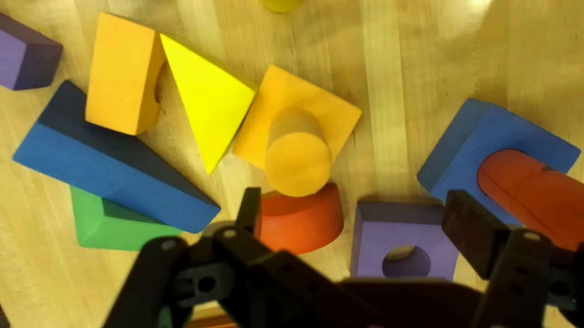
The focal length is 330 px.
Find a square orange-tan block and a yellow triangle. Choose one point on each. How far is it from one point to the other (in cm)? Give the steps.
Square orange-tan block: at (122, 108), depth ~ 23.8 cm
Yellow triangle: at (216, 96), depth ~ 23.2 cm
Difference in the image plane ~ 6.8 cm
Depth difference = 23.8 - 23.2 = 0.6 cm
Distance = sqrt(difference in the image plane**2 + depth difference**2) = sqrt(6.8**2 + 0.6**2) = 6.8 cm
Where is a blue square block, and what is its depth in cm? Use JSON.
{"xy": [487, 130], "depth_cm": 23.1}
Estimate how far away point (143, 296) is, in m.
0.085
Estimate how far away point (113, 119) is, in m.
0.241
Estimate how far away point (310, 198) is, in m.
0.275
